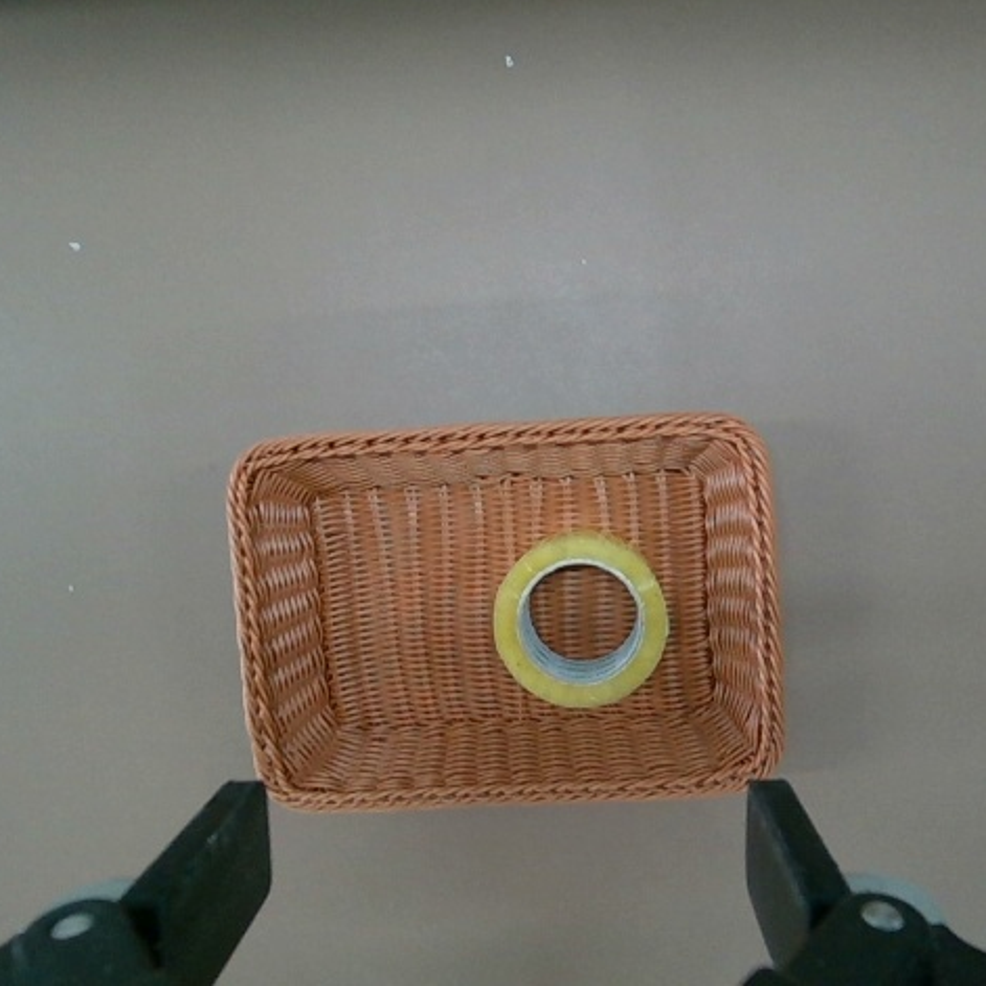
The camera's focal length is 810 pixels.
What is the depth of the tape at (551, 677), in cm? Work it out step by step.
Actual size: about 11.1 cm
Edges: (581, 532), (581, 706)
Apparent size = 706 - 532 = 174 px
Distance = focal length * actual size / apparent size = 810 * 11.1 / 174 = 51.7 cm
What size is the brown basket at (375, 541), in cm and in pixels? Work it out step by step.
Actual size: about 33.8 cm
Edges: (239, 628), (778, 600)
Apparent size = sqrt((778 - 239)^2 + (628 - 600)^2) = 540 px
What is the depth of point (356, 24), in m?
0.55
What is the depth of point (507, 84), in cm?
55.1
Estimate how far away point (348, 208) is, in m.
0.56
